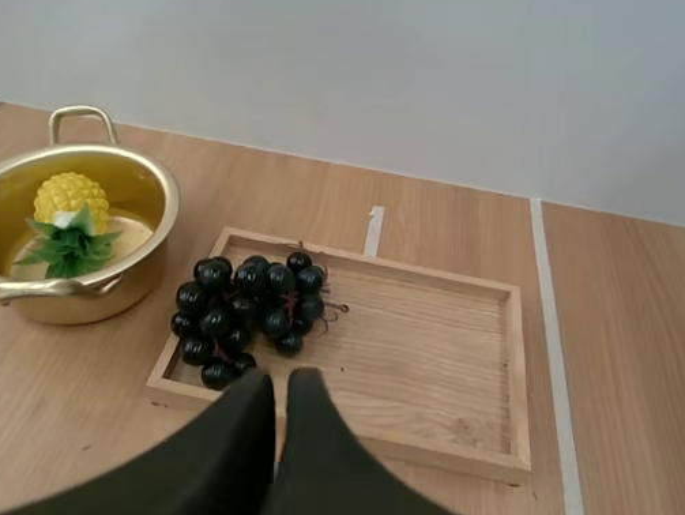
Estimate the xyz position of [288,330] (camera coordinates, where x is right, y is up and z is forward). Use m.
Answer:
(-0.040, -0.053, 0.387)

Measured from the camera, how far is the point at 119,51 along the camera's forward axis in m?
0.525

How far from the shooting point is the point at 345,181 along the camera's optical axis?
561 mm

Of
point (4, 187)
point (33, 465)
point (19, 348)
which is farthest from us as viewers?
point (4, 187)

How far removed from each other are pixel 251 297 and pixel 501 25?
0.310m

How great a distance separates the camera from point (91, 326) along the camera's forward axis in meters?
0.413

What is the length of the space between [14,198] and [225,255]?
0.591ft

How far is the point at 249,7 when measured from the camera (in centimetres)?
46.9

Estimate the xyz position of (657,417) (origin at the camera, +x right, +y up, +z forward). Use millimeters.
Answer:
(242, -123, 404)

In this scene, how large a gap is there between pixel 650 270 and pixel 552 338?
150 millimetres

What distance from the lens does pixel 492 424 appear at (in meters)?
0.379

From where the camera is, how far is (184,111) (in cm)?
56.6

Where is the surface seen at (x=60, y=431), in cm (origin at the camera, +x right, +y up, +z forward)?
(-19.0, -11.7, 35.5)

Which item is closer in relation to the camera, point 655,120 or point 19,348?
point 19,348

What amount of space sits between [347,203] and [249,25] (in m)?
0.192

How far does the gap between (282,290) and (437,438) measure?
150 mm

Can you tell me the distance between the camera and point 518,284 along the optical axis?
1.587 feet

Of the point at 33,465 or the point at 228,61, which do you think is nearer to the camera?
the point at 33,465

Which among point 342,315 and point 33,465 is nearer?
point 33,465

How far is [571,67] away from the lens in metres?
0.460

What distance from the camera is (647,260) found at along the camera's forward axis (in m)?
0.520

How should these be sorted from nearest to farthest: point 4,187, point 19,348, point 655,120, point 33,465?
point 33,465, point 19,348, point 4,187, point 655,120

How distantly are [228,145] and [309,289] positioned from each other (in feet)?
0.844
